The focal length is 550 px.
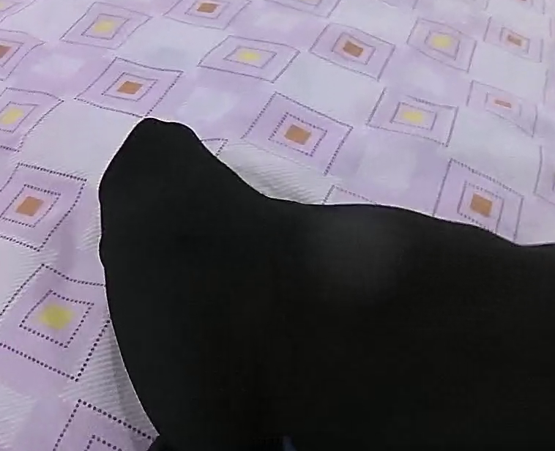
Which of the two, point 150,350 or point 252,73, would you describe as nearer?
point 150,350

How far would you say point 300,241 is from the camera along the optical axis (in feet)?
0.575

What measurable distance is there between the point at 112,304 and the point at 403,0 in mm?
284

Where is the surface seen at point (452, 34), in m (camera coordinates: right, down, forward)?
(0.110, -0.124, 0.321)

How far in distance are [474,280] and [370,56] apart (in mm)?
166

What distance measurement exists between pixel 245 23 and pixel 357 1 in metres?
0.080

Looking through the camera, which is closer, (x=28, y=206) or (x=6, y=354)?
(x=6, y=354)

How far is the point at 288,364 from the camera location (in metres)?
0.155

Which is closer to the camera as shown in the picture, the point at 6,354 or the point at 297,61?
the point at 6,354

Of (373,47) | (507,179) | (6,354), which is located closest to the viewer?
(6,354)

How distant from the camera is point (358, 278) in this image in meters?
0.169

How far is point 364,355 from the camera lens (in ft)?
0.519

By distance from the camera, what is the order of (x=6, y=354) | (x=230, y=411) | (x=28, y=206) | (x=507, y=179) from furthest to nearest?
(x=507, y=179), (x=28, y=206), (x=6, y=354), (x=230, y=411)

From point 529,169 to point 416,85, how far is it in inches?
2.89

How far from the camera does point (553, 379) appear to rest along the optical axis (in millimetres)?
157

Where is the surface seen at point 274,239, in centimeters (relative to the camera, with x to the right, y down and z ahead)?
(-0.1, 0.4, 17.5)

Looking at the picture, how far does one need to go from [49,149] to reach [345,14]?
0.193m

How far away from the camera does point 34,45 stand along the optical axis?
10.93 inches

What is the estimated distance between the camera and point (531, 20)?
356 millimetres

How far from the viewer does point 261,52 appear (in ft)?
0.932

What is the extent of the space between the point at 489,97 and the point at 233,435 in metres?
0.236

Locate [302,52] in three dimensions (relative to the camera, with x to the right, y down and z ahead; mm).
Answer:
(15, -94, 288)

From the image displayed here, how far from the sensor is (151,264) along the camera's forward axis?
0.161 meters
